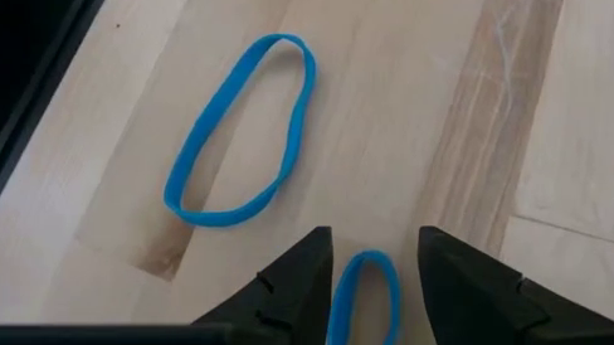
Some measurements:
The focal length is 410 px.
| the surface at <357, 0> depth | 0.149 metres |
| the surface at <357, 0> → the surface at <159, 147> length | 0.092 metres |
| depth order the surface at <159, 147> vs the surface at <354, 152> - farther | the surface at <159, 147> |
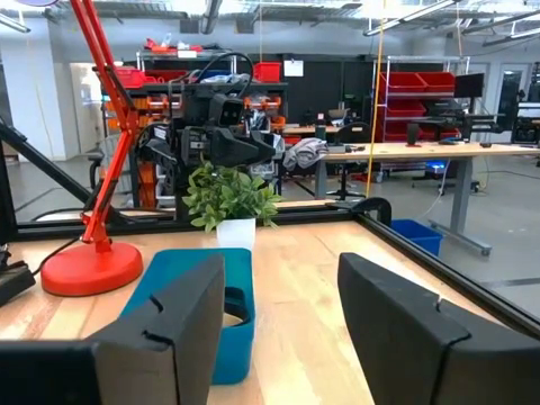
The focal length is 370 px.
| the surface at <171, 326> depth | 0.062 metres |
| the surface at <236, 164> → the surface at <458, 223> length | 2.910 metres |
| depth order the surface at <293, 352> vs the surface at <458, 223> - farther | the surface at <458, 223> |
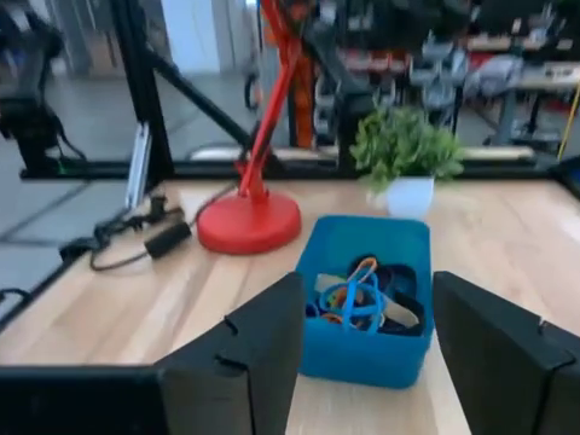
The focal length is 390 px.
| the surface at <529, 242> depth | 0.492 metres |
| the surface at <92, 62> → the surface at <555, 68> length | 5.497 metres |
| depth order the surface at <236, 283> vs the surface at <239, 41> - farther | the surface at <239, 41> |
